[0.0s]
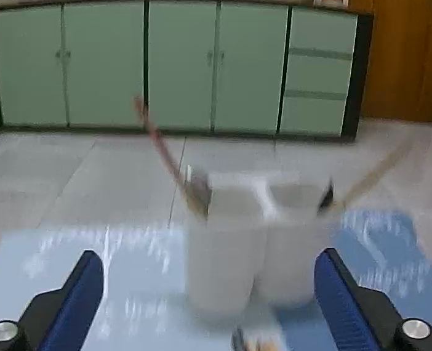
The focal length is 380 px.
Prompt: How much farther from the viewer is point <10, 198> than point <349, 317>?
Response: 1.36m

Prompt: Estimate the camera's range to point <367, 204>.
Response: 1.57m

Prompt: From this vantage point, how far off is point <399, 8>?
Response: 2.24m

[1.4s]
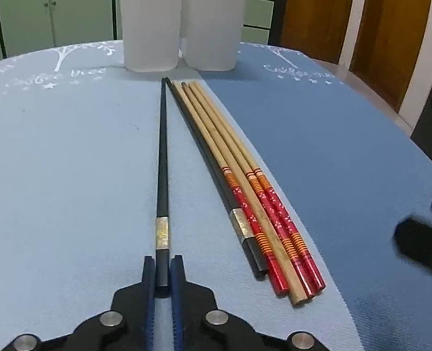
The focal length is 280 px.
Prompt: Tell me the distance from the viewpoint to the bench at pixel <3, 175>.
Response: 0.15m

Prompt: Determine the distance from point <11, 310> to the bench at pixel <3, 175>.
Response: 0.10m

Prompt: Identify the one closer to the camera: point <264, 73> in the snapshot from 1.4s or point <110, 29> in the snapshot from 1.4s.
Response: point <264, 73> in the snapshot from 1.4s

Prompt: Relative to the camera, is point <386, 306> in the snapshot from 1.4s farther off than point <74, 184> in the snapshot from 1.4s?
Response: no

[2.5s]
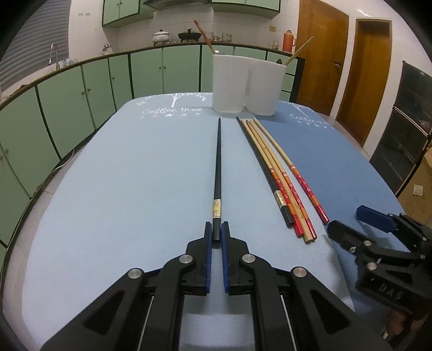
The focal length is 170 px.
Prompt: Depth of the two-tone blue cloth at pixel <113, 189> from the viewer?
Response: 0.16m

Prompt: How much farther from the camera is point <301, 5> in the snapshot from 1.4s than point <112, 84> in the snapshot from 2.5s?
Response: 0.85m

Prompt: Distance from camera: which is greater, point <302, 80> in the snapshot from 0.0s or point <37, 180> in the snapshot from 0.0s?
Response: point <302, 80> in the snapshot from 0.0s

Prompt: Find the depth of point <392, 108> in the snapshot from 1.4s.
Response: 1.97m

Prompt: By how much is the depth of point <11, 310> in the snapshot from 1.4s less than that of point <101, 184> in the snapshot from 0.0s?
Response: 1.52m

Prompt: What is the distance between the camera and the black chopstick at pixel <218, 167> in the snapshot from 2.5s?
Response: 0.18m

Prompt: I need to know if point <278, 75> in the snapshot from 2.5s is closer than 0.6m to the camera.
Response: yes

